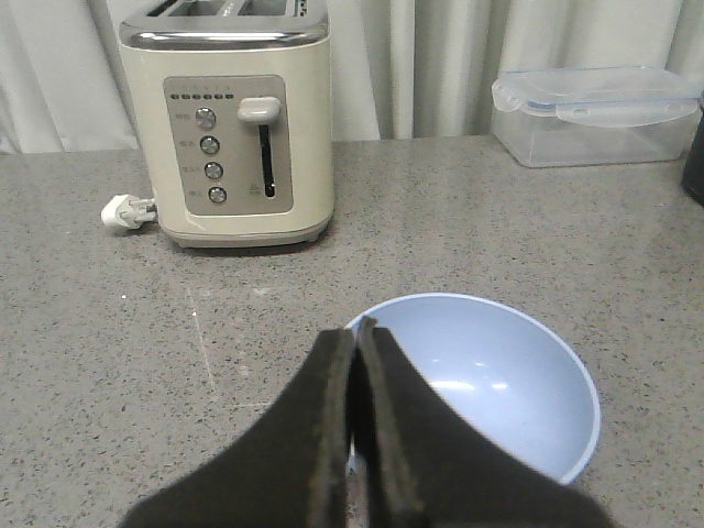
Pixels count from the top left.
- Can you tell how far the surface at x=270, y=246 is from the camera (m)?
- 0.474 m.
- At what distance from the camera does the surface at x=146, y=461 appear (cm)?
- 29.5 cm.
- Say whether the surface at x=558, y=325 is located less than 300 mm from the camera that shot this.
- No.
